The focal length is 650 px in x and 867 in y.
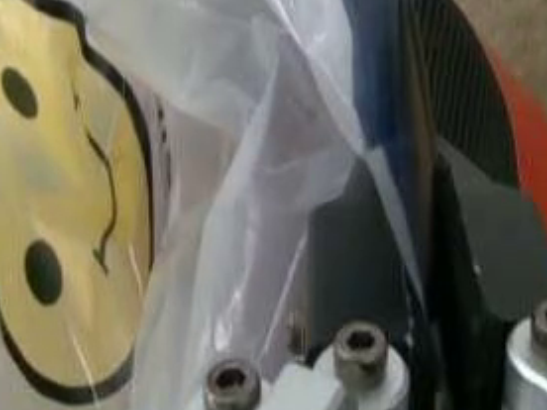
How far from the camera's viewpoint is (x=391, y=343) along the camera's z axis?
3.80 inches

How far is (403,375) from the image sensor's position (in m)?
0.093

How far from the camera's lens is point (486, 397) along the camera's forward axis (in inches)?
3.89

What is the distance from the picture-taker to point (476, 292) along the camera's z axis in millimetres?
101

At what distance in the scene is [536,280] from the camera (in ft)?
0.335

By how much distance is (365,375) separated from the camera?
0.090 m

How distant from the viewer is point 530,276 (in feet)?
0.337

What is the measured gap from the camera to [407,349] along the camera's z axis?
9.7cm
